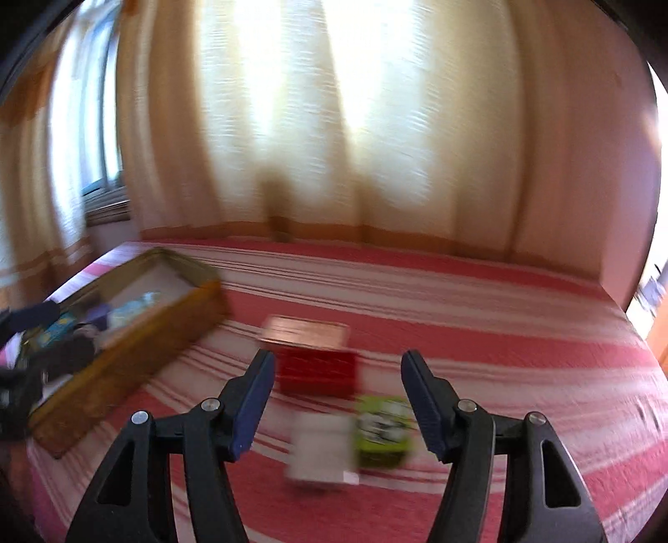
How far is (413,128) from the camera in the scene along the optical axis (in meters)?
0.29

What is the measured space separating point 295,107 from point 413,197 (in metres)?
0.22

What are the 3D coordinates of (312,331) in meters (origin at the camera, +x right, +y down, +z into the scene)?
(-0.022, 0.039, 0.225)

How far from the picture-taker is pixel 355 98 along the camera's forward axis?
0.30 metres

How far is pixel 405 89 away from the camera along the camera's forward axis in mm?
260

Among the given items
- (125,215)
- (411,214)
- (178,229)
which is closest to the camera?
(411,214)

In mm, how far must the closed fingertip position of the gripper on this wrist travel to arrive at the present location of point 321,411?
70

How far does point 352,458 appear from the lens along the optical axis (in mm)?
124

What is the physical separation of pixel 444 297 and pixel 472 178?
0.636 ft

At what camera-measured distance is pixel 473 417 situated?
64 mm

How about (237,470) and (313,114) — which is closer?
(237,470)

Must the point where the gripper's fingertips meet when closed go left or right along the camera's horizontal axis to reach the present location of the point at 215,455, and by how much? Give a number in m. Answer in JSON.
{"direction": "left", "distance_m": 0.033}

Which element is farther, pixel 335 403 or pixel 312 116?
pixel 312 116

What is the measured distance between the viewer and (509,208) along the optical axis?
1.041 ft

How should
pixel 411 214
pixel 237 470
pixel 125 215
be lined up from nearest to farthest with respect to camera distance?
pixel 237 470 → pixel 411 214 → pixel 125 215

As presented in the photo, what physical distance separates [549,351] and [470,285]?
14.5 cm

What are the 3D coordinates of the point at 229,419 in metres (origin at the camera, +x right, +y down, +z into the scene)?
(-0.033, 0.040, 0.066)

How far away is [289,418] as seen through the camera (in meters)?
0.17

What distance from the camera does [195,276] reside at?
292 millimetres

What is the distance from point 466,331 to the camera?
0.793 feet

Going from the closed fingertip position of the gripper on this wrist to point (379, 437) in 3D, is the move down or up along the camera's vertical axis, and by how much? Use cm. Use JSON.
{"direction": "down", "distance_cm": 4.7}

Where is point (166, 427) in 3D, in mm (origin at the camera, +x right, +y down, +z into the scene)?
(-56, 45, 61)

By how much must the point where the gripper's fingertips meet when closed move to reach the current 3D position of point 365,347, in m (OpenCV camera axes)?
(0.025, 0.018, 0.101)

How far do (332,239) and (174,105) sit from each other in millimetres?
401

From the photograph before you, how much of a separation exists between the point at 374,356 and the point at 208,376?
0.15 meters

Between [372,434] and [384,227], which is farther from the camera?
[384,227]

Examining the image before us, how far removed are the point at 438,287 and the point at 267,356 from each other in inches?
10.65
